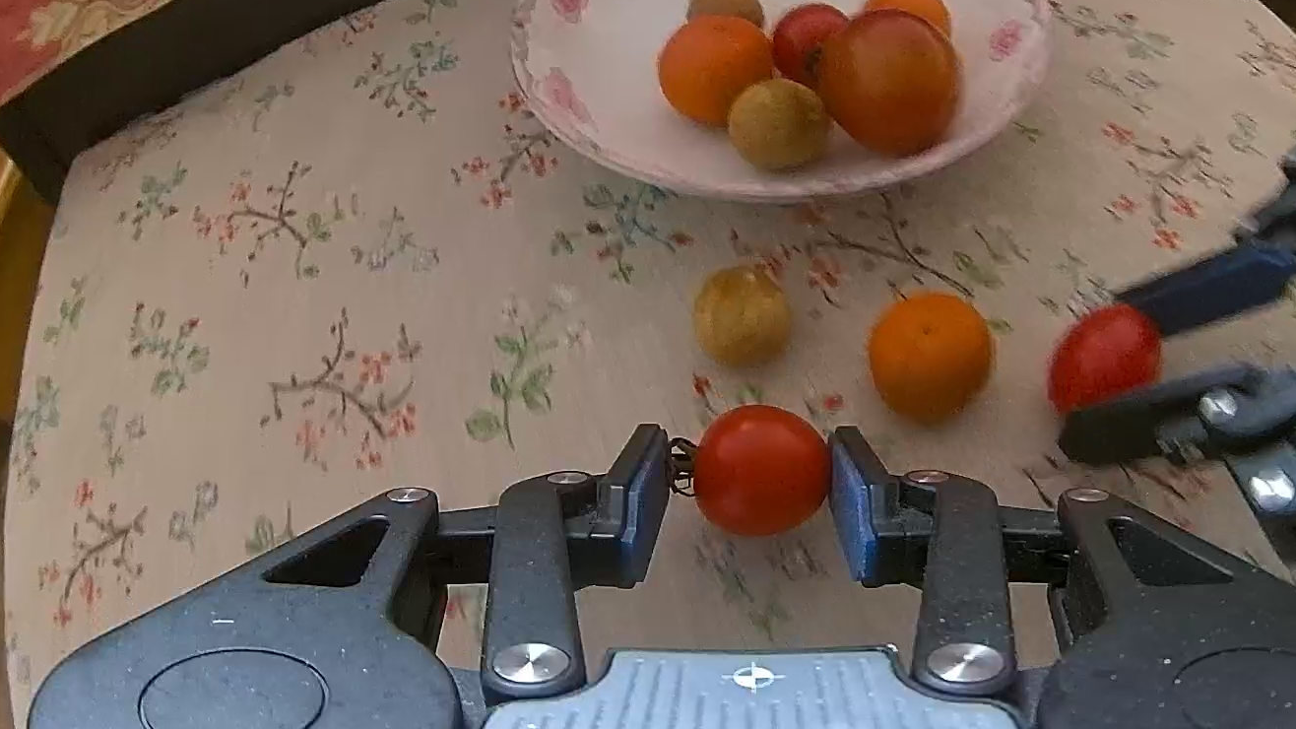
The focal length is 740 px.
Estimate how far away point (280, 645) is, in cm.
5.6
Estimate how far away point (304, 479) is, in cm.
17.6
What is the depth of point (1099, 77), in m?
0.250
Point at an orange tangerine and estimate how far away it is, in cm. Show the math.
Position in the image: (930, 357)
Opposite edges: (883, 402), (973, 307)
Span in the image = sqrt((973 - 883)^2 + (402 - 307)^2) = 131 px
True span: about 3.2 cm
Distance = focal length * true span / span in the image = 740 * 3.2 / 131 = 18.1 cm
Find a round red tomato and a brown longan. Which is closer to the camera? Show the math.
Round red tomato: at (760, 470), depth: about 13.8 cm
Brown longan: at (743, 315), depth: about 18.2 cm
Compare the depths: 13.8 < 18.2
Closer: round red tomato
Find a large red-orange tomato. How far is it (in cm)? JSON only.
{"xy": [888, 81], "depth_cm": 19.2}
